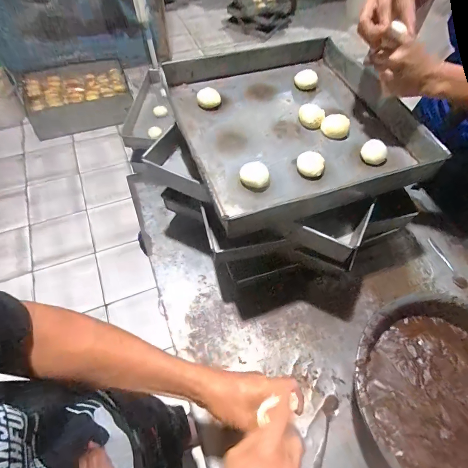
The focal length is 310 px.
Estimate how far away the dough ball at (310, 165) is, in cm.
58.9
